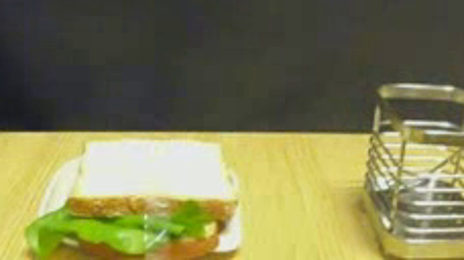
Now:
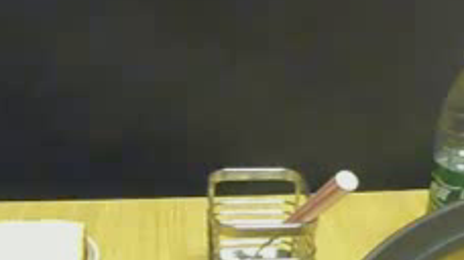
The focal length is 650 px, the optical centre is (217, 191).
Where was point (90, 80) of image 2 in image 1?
[204, 10]
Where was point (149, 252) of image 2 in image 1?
[287, 184]
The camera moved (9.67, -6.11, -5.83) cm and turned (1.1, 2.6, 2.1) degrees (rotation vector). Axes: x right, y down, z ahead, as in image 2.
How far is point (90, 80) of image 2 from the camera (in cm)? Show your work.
Same point in image 1: (204, 10)
Lens distortion: too large to triangulate
Depth by eye ≈ 74.5 cm
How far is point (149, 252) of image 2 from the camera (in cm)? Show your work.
Same point in image 1: (287, 184)
Lens distortion: too large to triangulate
Depth by eye ≈ 59.2 cm
